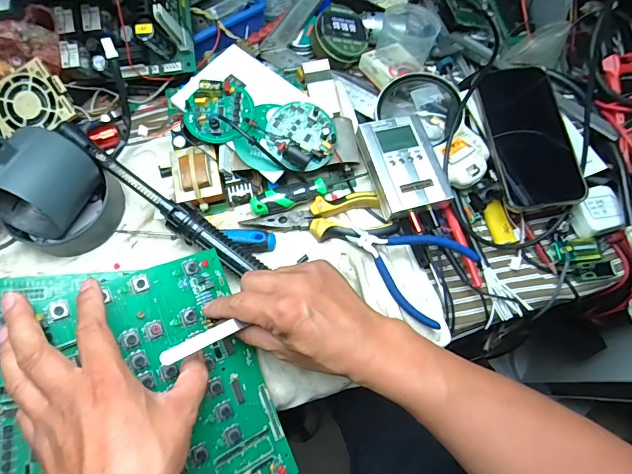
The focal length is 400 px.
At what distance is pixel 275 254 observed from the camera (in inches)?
16.69

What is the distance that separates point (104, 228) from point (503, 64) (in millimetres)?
481

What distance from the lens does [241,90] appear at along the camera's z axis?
421mm

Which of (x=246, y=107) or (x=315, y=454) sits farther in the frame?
(x=315, y=454)

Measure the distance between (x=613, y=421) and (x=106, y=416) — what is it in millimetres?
1073

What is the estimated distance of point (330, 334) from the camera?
0.304 m

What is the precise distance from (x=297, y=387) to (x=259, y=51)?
376 mm

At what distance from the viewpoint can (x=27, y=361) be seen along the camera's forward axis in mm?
260

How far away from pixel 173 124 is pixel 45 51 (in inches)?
5.42

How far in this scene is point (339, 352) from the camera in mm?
309

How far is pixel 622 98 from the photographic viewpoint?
41.6 centimetres

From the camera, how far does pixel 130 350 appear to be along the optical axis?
31.7 cm

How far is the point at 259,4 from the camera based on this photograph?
0.475 metres

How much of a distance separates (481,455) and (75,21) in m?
0.526

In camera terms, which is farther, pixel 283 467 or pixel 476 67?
pixel 476 67

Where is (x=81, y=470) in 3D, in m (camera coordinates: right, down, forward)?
(-0.142, 0.141, 0.239)

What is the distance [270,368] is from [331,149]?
8.83 inches

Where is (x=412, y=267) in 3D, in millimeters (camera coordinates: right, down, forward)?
(99, 32, 416)

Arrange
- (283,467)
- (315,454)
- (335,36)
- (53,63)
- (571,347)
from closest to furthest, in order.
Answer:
(283,467), (53,63), (335,36), (571,347), (315,454)

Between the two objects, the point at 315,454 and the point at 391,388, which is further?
the point at 315,454

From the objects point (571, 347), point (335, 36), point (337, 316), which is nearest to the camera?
point (337, 316)

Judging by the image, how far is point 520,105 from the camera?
0.488m

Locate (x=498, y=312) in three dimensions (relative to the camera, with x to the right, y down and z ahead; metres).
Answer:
(0.186, 0.077, 0.413)
